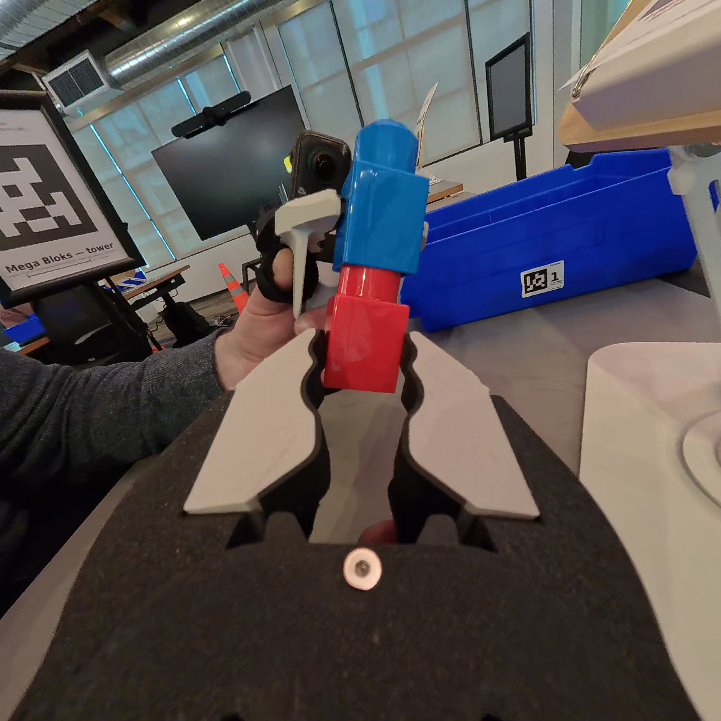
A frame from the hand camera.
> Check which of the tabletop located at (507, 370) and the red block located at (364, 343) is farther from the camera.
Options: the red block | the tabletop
the tabletop
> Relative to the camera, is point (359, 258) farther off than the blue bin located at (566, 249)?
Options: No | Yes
No
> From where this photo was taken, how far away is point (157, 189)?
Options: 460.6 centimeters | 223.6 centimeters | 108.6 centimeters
460.6 centimeters
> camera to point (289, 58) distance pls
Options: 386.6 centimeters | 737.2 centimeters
386.6 centimeters
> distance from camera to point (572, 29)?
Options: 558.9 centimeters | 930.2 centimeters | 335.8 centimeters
335.8 centimeters
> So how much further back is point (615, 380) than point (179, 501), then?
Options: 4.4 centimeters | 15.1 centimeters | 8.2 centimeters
15.1 centimeters
